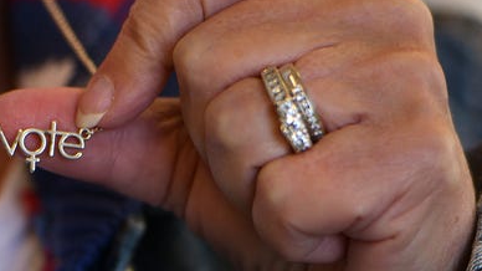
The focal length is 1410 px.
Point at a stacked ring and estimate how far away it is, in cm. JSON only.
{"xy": [293, 107], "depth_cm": 31.6}
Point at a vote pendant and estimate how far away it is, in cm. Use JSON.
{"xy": [45, 143], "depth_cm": 33.2}
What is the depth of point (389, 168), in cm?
31.2
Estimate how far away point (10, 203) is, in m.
0.410
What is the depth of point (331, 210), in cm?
31.1
